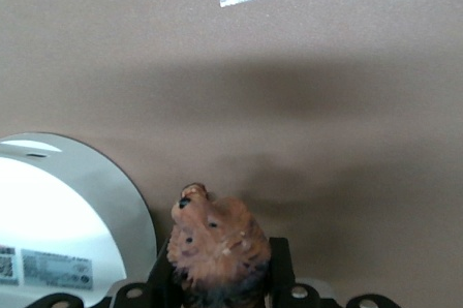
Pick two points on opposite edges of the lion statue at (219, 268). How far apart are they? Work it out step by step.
Real span: about 3.2 cm
Opposite edges: (174, 268), (268, 268)
Span in the image = 268 - 174 = 94 px
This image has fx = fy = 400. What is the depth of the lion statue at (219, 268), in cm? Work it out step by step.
Distance = focal length * real span / span in the image = 400 * 3.2 / 94 = 13.6 cm
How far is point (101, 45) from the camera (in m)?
0.187
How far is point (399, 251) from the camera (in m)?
0.194
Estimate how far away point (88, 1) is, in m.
0.183
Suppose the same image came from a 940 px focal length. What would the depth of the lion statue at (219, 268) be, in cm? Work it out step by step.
Distance = focal length * real span / span in the image = 940 * 3.2 / 94 = 32.0 cm
